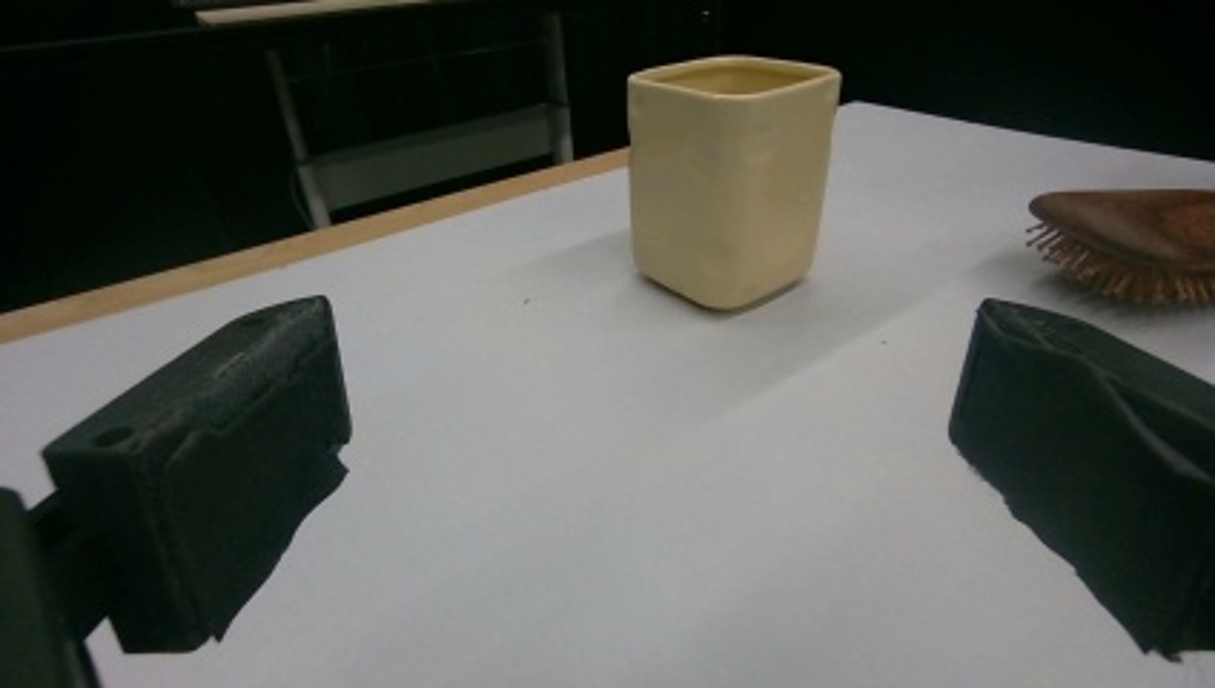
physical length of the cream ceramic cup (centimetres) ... 13.6
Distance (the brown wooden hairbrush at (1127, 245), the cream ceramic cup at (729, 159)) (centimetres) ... 21.0
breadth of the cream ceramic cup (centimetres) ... 9.6
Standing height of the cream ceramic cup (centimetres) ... 11.0
